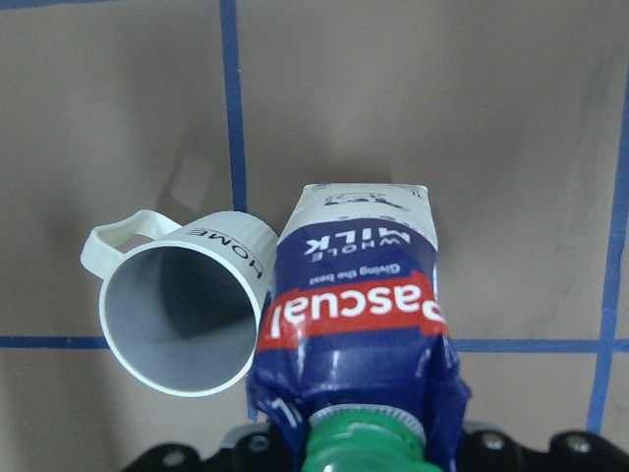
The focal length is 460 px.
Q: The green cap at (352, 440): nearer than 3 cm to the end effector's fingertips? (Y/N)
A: N
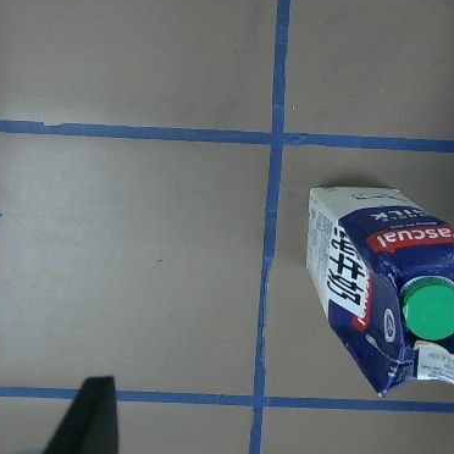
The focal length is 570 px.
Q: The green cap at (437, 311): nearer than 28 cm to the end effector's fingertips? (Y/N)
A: Y
